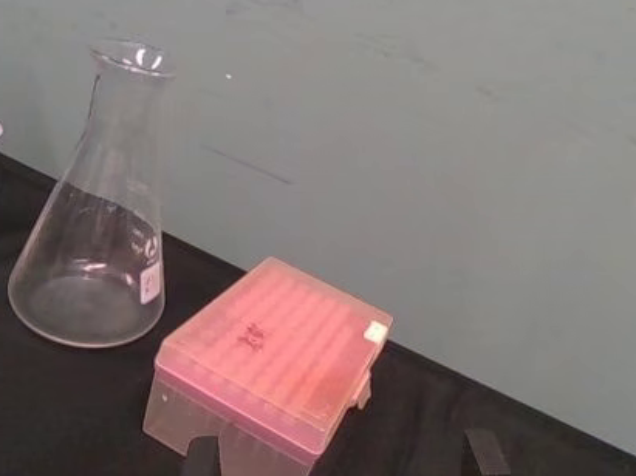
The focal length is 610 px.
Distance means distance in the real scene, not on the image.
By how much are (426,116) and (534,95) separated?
0.105m

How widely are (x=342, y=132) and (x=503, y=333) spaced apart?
282 millimetres

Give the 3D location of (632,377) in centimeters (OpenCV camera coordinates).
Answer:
(33.1, 14.8, 64.4)

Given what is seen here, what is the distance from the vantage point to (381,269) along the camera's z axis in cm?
69.4

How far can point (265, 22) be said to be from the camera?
645 mm

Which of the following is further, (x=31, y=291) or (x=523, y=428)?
(x=523, y=428)

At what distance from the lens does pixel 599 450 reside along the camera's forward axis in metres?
0.398

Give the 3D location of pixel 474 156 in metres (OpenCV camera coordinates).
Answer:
(0.158, -0.082, 0.621)

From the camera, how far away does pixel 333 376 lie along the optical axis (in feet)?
0.938

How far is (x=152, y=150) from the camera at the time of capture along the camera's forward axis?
0.303m

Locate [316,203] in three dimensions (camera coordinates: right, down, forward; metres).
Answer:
(-0.002, -0.039, 0.693)

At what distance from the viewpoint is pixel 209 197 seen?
0.736 m

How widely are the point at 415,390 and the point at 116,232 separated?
0.210 meters

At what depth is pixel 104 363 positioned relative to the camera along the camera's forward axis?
1.041 ft

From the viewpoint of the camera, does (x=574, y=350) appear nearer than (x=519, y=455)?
No

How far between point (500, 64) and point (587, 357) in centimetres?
32.2

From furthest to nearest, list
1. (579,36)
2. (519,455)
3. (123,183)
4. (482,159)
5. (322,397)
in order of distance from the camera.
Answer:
(482,159) > (579,36) > (519,455) > (123,183) > (322,397)

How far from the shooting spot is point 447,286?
675 mm

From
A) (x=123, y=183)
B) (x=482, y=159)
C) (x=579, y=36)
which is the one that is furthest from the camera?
(x=482, y=159)

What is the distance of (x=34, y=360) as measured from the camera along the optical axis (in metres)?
0.304

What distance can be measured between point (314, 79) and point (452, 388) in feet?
1.225

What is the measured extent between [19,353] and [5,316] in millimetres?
31

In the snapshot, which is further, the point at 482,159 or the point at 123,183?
the point at 482,159
